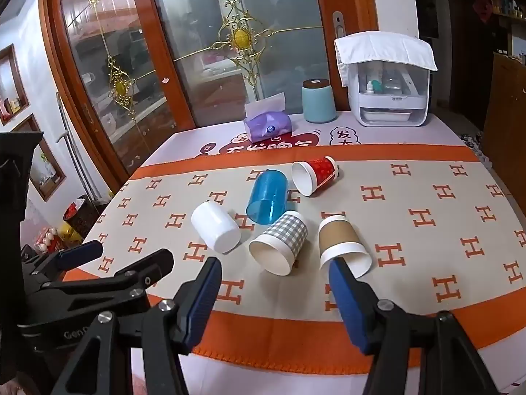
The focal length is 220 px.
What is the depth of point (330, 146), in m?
0.578
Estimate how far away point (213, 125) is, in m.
0.919
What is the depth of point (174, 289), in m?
0.344
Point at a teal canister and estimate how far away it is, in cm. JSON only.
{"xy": [317, 99], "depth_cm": 64.0}
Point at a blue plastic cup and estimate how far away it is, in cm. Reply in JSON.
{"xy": [269, 196], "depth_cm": 39.1}
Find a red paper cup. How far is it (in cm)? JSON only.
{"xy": [309, 174], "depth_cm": 41.0}
